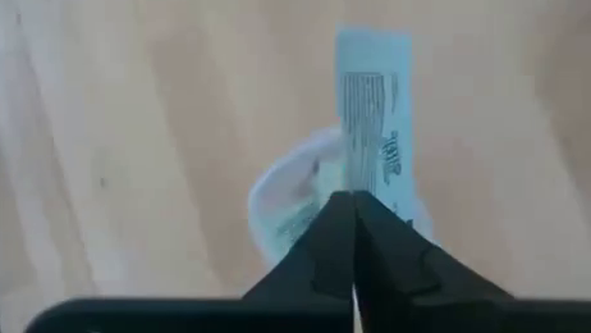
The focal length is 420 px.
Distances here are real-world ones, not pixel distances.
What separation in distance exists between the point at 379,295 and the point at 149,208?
0.848 feet

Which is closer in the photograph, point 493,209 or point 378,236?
point 378,236

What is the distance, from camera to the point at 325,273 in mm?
63

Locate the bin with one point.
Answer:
[283,206]

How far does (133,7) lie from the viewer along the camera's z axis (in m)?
0.298

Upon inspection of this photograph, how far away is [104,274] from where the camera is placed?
314mm

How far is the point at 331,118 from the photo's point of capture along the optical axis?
271mm

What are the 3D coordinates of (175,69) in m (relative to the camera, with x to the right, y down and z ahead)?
(-0.084, -0.069, 0.293)

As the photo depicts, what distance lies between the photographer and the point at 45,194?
32.1cm

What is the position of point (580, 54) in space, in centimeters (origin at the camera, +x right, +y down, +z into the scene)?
(17.0, -6.7, 23.6)

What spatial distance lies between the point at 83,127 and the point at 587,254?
13.72 inches

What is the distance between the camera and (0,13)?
0.322 m

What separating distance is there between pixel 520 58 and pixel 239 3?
0.185m

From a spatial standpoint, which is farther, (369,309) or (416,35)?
(416,35)

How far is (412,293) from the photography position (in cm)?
5.8

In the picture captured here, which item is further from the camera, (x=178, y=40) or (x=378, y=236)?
(x=178, y=40)

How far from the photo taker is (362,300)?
0.089m

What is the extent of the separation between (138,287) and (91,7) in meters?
0.209
